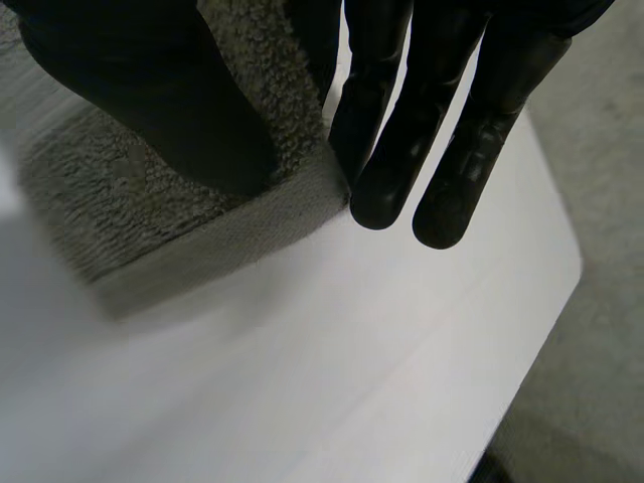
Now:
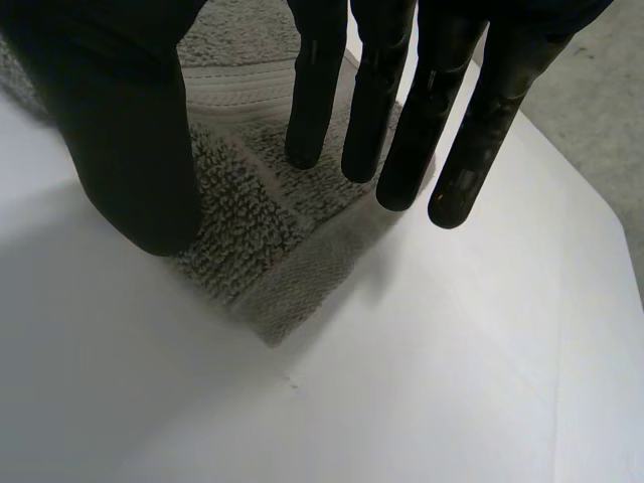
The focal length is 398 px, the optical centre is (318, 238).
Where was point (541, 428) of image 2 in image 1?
[365, 386]
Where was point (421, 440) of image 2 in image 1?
[268, 360]
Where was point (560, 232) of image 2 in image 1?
[491, 265]
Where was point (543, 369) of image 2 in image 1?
[392, 354]
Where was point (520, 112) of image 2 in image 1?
[537, 144]
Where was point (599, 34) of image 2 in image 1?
[631, 98]
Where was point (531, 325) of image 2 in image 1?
[403, 324]
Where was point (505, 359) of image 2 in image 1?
[362, 338]
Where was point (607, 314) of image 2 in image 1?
[491, 338]
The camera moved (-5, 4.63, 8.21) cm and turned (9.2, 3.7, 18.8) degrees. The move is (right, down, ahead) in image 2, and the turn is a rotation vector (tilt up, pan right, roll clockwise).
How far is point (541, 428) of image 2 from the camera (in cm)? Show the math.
Same point in image 1: (365, 386)
Lens distortion: small
Corrected for the turn = (365, 386) rotated by (-9.2, -3.7, -18.8) degrees = (401, 440)
Disparity in x = 401 − 541 = -140 px
Pixels from centre = 401 − 318 = 83 px
Depth = (focal length × move right − pixels from centre × move ahead) ÷ disparity = (398 × (-5) − 83 × 8.21) ÷ (-140) = (-1990 − 681.43) ÷ (-140) = -2671.43 ÷ (-140) = 19.1 cm
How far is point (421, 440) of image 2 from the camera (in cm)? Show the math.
Same point in image 1: (268, 360)
Lens distortion: small
Corrected for the turn = (268, 360) rotated by (-9.2, -3.7, -18.8) degrees = (294, 449)
Disparity in x = 294 − 421 = -127 px
Pixels from centre = 294 − 318 = -24 px
Depth = (focal length × move right − pixels from centre × move ahead) ÷ disparity = (398 × (-5) − (-24) × 8.21) ÷ (-127) = (-1990 − (-197.04)) ÷ (-127) = -1792.96 ÷ (-127) = 14.1 cm
